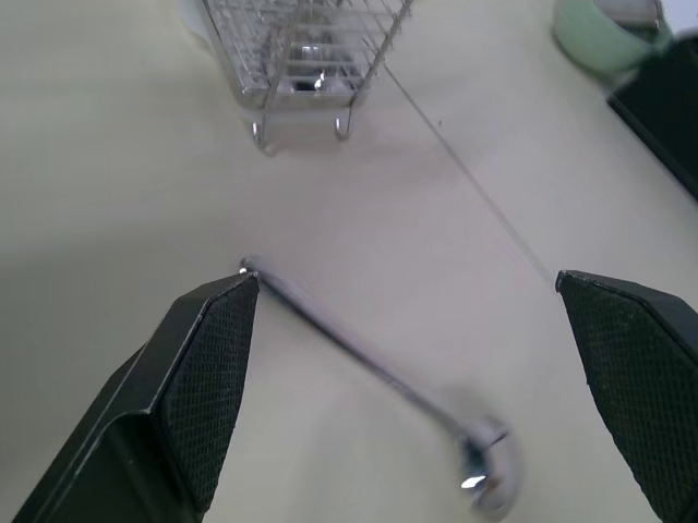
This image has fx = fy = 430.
The spot at column 606, row 378 — depth in inches?
=> Approx. 3.3 inches
The spot at column 301, row 129 — depth in inches?
=> Approx. 10.7 inches
The spot at column 408, row 428 — depth in inches?
=> Approx. 8.1 inches
The spot at column 614, row 359 — depth in inches?
=> Approx. 3.2 inches
The spot at column 166, row 26 — depth in inches?
=> Approx. 10.7 inches
